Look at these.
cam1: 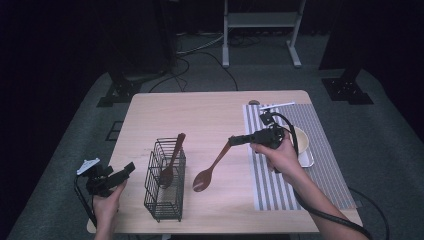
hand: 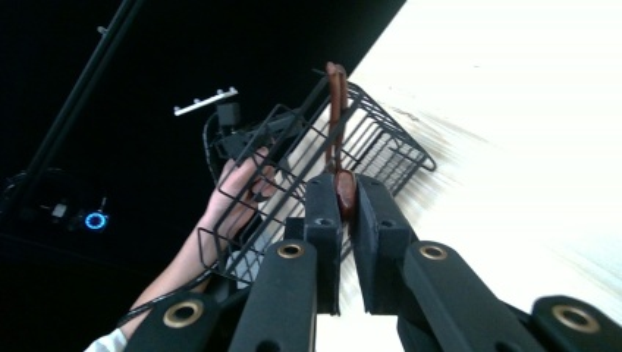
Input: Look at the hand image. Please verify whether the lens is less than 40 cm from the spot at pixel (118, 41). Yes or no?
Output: no
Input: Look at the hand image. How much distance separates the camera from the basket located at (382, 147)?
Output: The camera is 39.3 cm from the basket located at (382, 147).
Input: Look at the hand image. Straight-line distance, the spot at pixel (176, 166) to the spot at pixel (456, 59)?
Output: It's about 98.8 cm.
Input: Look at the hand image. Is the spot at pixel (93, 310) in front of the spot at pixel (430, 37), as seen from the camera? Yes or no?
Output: no
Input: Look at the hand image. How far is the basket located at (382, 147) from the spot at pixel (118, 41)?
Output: Looks like 81.3 cm.
